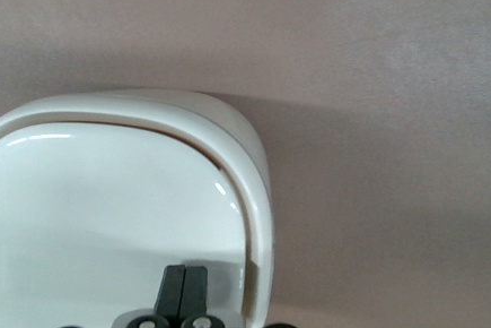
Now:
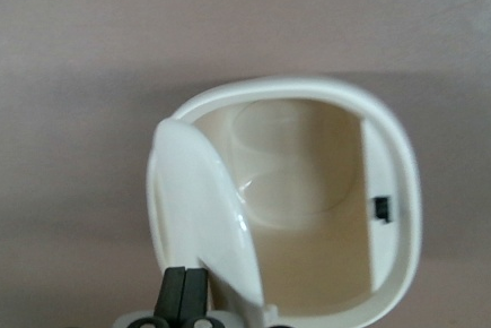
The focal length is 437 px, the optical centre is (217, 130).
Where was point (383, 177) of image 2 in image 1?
[231, 229]
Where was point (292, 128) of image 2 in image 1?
hidden
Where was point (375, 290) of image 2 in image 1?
out of view
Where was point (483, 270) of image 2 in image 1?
[366, 327]
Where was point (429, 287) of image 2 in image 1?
out of view
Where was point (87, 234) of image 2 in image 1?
out of view
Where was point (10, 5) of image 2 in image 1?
out of view
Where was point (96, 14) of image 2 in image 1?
out of view
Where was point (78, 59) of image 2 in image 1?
out of view
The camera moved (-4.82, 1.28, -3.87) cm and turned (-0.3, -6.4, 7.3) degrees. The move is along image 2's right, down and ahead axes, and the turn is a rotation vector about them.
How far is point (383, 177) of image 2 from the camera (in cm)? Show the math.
Match in image 1: (231, 229)
Lens distortion: small
With the camera's turn undone = (231, 229) rotated by (0.3, 6.4, -7.3) degrees = (293, 222)
Disparity in x = 293 − 383 = -90 px
Pixels from centre = 293 − 217 = 76 px
Depth = (focal length × move right − pixels from centre × move ahead) ÷ disparity = (437 × (-4.82) − 76 × (-3.87)) ÷ (-90) = (-2106.34 − (-294.12)) ÷ (-90) = -1812.22 ÷ (-90) = 20.1 cm
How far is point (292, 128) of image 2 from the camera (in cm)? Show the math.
Match in image 1: hidden, so can't triangulate
Estimated depth ≈ 33.3 cm
